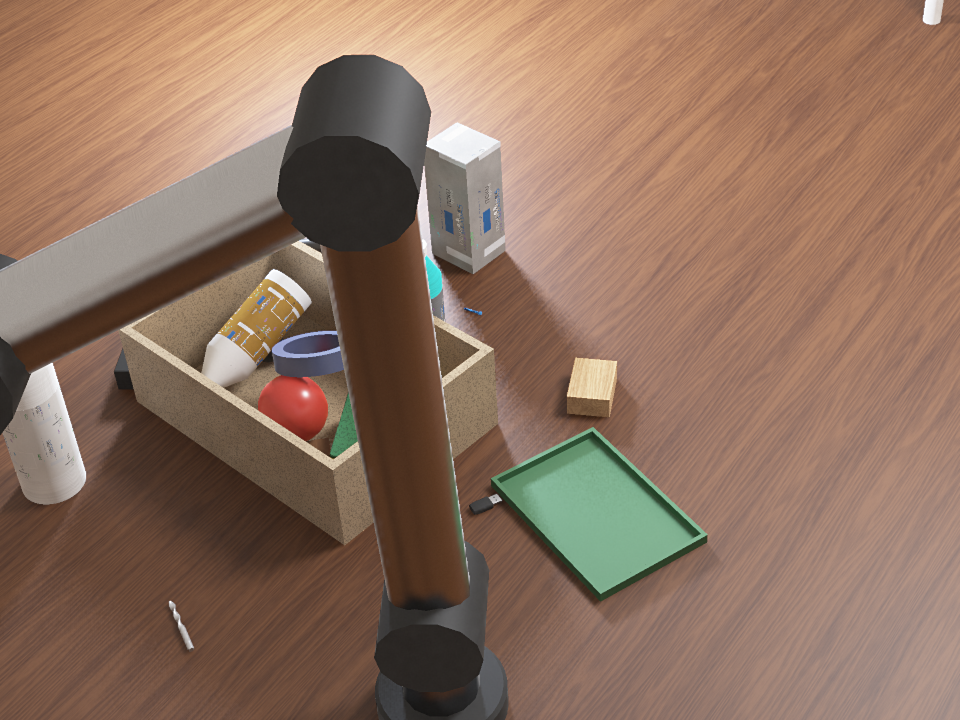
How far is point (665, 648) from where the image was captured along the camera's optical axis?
5.354 feet

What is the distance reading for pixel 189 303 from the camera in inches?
76.69

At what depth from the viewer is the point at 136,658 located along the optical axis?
1657mm

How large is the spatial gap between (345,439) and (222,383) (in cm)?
20.0

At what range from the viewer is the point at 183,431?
191.5cm

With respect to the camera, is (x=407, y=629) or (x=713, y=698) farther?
(x=713, y=698)

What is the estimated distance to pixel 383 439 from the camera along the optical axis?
1294mm

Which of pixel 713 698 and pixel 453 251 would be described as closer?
pixel 713 698

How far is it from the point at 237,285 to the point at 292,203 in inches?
35.38

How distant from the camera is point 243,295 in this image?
201.7cm

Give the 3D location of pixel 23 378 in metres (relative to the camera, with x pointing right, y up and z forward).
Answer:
(-0.338, -0.014, 1.153)

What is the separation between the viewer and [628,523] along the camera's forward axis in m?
1.764

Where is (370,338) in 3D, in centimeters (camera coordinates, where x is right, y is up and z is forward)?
(-8.6, 1.7, 122.2)

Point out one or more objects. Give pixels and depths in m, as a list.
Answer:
- bottle (254,329): 1.918 m
- plug (484,504): 1.791 m

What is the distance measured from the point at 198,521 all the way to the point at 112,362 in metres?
0.327

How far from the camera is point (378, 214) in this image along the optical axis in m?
1.121

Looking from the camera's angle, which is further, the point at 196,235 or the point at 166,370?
the point at 166,370

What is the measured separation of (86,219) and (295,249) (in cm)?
44.0
